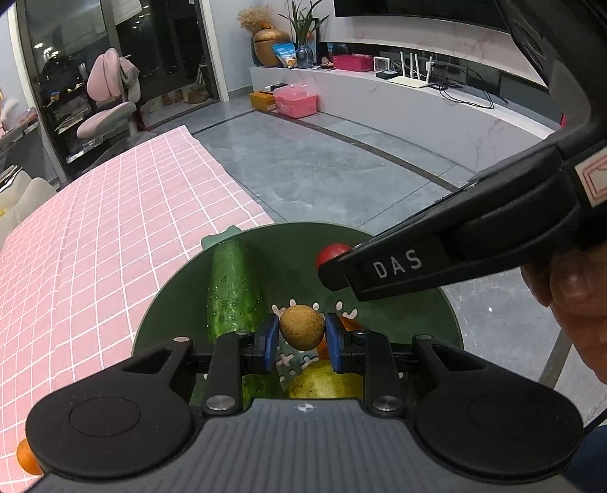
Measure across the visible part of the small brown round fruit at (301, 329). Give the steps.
True span ≈ 2.5 cm
Edge pixels: (301, 305), (301, 350)
Apparent span = 350 - 305 = 45 px
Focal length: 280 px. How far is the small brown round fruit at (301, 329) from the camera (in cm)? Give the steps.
Depth = focal length * true span / apparent span = 280 * 2.5 / 45 = 15.6 cm
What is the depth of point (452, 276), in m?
0.069
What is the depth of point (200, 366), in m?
0.092
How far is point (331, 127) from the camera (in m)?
1.573
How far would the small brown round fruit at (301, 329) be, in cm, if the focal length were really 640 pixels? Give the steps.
Depth = focal length * true span / apparent span = 640 * 2.5 / 45 = 35.6 cm
